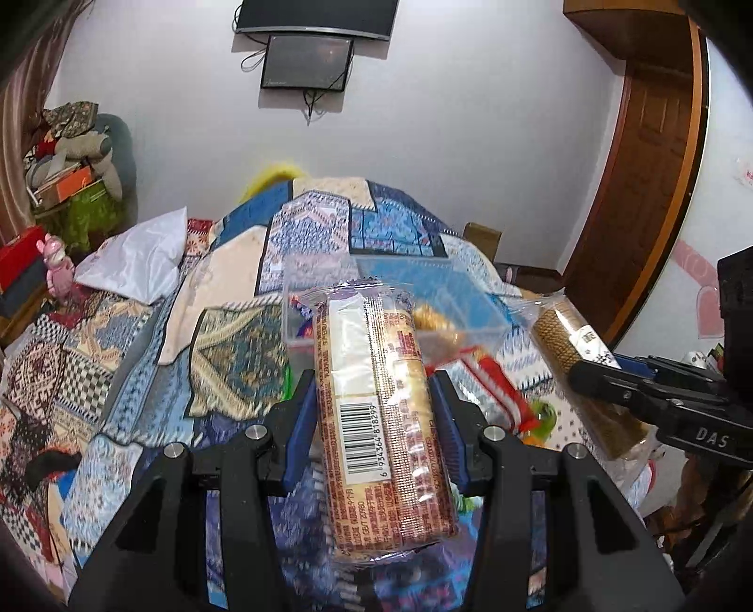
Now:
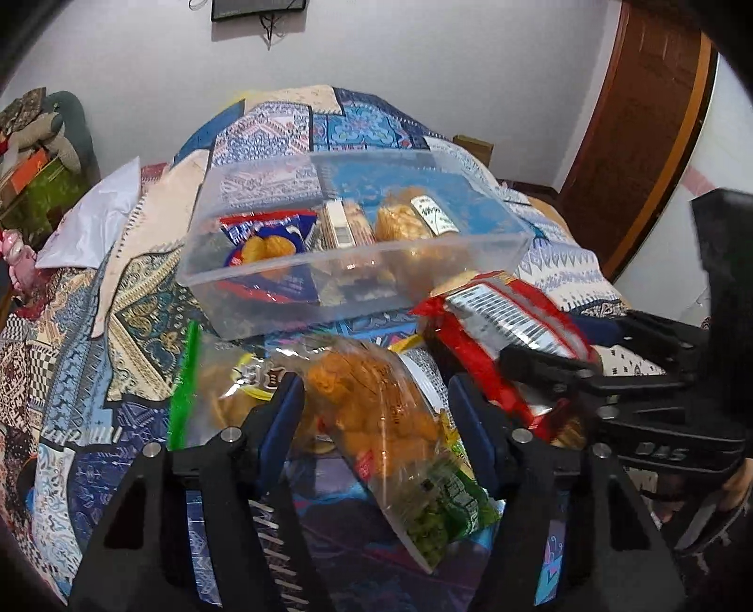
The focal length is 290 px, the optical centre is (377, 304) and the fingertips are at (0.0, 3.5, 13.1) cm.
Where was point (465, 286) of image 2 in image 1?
[450, 360]
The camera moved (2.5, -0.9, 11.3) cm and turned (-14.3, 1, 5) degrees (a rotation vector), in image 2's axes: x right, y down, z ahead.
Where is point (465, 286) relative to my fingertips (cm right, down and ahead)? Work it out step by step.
Same point in image 1: (450, 360)
Lens distortion: too large to triangulate
Depth ≈ 16.3 cm
Right of the camera ≈ 5.1 cm
Down from the camera ≈ -1.0 cm
Offset = (right, down, depth) - fingertips = (5.1, -1.0, 16.3) - (0.0, 3.5, 13.1) = (5.1, -4.5, 3.2) cm
Between the fingers? no
